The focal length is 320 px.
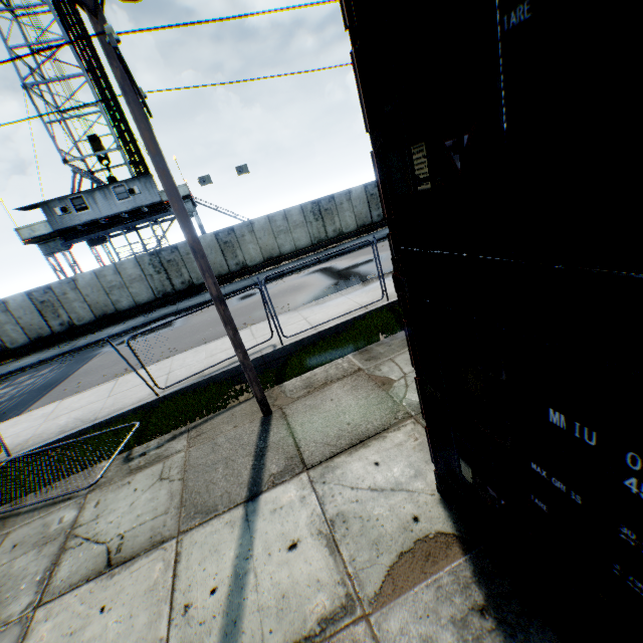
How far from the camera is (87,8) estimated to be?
422 centimetres

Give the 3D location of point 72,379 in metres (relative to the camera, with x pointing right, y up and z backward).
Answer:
(-10.27, -2.39, -13.27)

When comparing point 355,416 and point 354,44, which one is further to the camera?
point 355,416

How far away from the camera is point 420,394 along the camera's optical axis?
139 inches

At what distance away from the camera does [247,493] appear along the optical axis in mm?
5043

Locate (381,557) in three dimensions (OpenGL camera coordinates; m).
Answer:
(0.68, -2.69, -3.67)

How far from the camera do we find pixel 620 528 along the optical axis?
183cm

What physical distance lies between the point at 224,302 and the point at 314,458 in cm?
314

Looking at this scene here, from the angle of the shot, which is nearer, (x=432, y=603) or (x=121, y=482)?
(x=432, y=603)

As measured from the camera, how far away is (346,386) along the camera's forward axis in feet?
22.8

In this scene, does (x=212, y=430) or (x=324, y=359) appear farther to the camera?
(x=324, y=359)

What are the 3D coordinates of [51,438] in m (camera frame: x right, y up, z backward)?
(-7.21, -3.13, -8.59)

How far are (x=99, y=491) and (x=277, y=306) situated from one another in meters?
9.40

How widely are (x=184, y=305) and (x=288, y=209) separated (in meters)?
9.34

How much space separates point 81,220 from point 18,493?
20070 millimetres

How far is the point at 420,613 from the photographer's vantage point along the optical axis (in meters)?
3.12

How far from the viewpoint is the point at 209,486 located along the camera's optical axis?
17.7ft

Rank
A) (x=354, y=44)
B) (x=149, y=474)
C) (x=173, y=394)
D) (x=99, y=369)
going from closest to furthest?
(x=354, y=44), (x=149, y=474), (x=173, y=394), (x=99, y=369)

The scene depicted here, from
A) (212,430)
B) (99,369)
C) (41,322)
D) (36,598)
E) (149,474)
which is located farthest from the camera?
(41,322)

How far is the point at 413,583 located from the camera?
3359mm

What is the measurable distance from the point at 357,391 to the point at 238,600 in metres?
3.84

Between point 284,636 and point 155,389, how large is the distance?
789 centimetres

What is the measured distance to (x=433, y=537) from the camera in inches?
146
